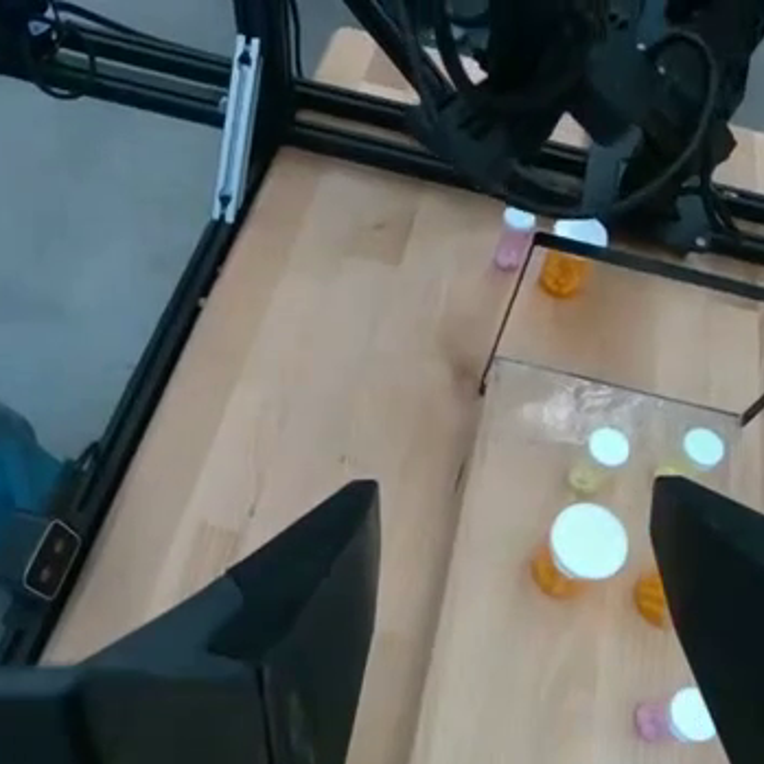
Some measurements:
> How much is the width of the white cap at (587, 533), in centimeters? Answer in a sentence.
Side to side, the width of the white cap at (587, 533) is about 4.5cm.
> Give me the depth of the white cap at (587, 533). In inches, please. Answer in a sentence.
Measured from the camera, the white cap at (587, 533) is 16.2in away.
